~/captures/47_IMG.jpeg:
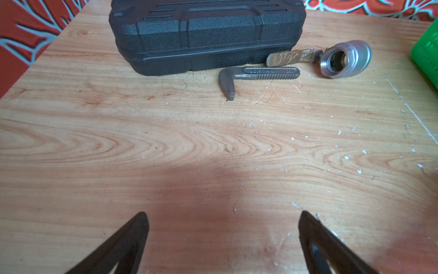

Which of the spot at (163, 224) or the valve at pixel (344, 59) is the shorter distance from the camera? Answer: The spot at (163, 224) is closest.
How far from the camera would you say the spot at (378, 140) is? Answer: It's about 0.194 m away.
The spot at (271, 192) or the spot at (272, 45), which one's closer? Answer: The spot at (271, 192).
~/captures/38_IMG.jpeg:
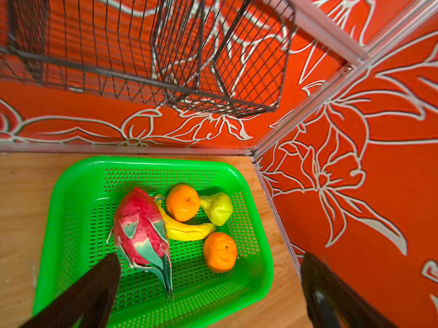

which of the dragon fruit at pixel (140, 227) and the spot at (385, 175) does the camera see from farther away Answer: That would be the spot at (385, 175).
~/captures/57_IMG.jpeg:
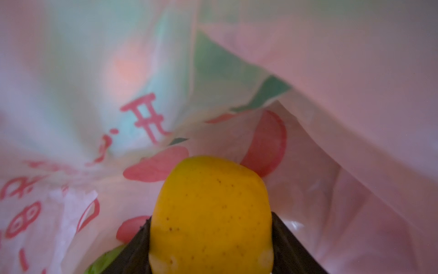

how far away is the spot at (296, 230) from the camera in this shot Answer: The spot at (296, 230) sits about 0.111 m away.
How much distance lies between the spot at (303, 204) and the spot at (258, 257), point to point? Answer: Roughly 0.064 m in a straight line.
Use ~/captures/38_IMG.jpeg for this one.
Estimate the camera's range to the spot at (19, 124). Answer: Maybe 0.301 m.
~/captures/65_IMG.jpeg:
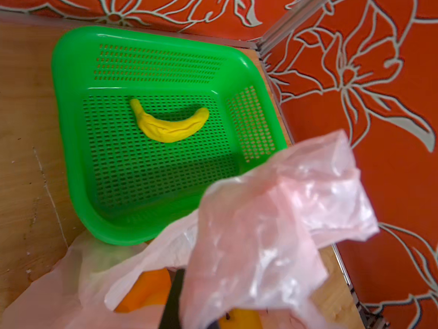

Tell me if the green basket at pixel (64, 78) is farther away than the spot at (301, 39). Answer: No.
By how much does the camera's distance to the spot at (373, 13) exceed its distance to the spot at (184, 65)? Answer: by 0.116 m
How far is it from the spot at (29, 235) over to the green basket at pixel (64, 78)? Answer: Roughly 0.187 m in a straight line.
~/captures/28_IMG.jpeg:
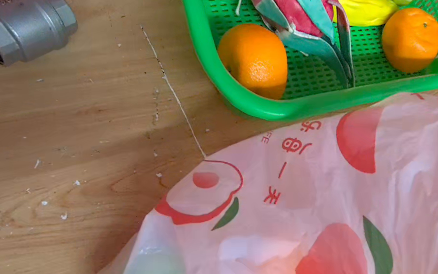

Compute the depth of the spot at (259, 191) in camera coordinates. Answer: Around 0.213 m.
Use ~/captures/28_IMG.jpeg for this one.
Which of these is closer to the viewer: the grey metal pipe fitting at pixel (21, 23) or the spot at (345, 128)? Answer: Closer: the spot at (345, 128)
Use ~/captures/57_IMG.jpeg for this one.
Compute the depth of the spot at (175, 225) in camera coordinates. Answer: Estimated at 0.066 m.
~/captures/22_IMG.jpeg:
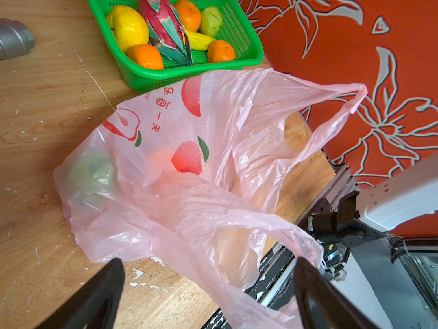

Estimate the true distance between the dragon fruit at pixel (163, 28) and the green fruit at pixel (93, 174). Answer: Looks like 0.314 m.
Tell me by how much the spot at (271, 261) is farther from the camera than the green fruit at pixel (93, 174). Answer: 0.183 m behind.
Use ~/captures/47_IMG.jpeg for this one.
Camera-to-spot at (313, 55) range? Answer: Looks like 0.243 m.
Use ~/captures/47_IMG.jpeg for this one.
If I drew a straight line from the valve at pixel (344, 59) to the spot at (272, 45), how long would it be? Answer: 0.099 m
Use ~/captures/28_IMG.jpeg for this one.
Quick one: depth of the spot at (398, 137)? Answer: Depth: 0.193 m.
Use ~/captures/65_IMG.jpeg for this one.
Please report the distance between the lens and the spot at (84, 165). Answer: Roughly 0.345 m from the viewpoint.
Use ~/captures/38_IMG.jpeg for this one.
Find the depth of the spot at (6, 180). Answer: Maybe 0.290 m.
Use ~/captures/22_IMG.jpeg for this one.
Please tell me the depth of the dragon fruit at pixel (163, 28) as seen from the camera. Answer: Close to 0.378 m.
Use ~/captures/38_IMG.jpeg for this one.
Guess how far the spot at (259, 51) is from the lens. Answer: It's about 0.361 m away.
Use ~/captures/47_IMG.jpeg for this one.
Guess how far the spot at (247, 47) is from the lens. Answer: 0.200 m, roughly.
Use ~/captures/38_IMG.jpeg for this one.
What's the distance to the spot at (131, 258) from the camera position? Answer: About 0.292 m.
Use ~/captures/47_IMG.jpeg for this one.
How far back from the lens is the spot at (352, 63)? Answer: Around 0.201 m.
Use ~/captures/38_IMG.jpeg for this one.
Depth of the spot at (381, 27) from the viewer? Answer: It's about 0.414 m away.
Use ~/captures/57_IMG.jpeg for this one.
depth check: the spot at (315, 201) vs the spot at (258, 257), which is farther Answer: the spot at (315, 201)
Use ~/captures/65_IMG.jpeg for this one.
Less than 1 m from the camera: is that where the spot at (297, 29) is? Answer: Yes.
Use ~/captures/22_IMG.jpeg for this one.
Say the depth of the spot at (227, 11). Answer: About 0.515 m.
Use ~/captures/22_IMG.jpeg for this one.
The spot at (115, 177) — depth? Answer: 0.239 m from the camera.
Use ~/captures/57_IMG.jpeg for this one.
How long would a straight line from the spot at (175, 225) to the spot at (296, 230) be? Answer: Best guess: 0.093 m.
